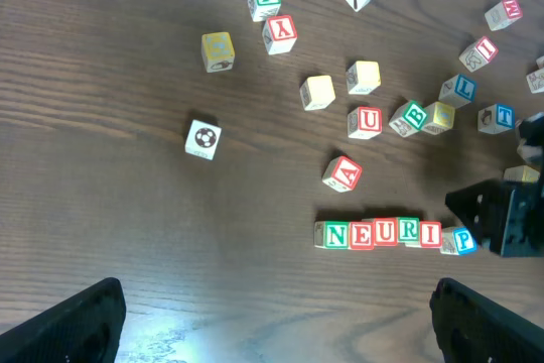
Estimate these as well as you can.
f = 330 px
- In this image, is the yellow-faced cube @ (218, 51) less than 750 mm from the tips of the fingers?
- Yes
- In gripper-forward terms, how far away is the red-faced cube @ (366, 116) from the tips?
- 312 mm
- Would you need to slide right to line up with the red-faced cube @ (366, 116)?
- Yes
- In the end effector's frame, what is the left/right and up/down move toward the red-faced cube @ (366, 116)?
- Right 108 mm; down 28 mm
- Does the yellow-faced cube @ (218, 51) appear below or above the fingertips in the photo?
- Above
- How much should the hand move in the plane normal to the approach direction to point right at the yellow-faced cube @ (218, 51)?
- Left 62 mm; up 43 mm
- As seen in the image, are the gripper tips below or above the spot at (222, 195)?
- Below
